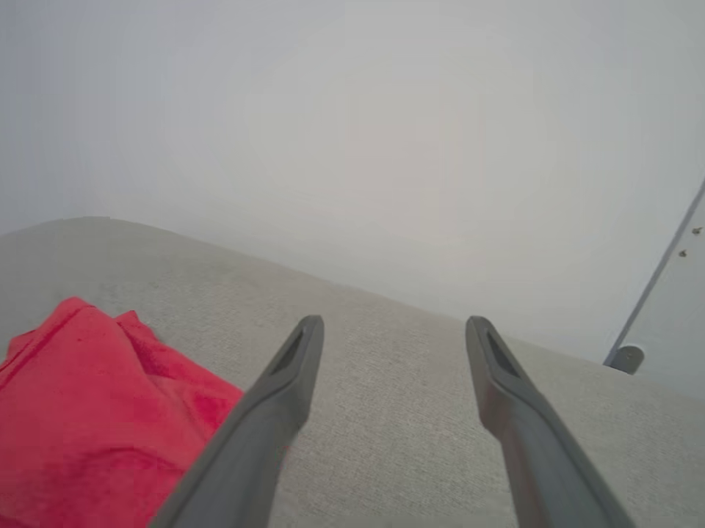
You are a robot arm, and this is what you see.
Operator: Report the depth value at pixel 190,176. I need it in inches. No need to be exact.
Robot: around 28 in
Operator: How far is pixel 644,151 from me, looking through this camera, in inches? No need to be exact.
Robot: around 16 in
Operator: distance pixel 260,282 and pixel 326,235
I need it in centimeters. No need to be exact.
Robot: around 22 cm
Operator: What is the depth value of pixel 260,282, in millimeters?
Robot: around 473 mm
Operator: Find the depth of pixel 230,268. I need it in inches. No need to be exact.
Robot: around 20 in
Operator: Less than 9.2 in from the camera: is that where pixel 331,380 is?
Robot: no
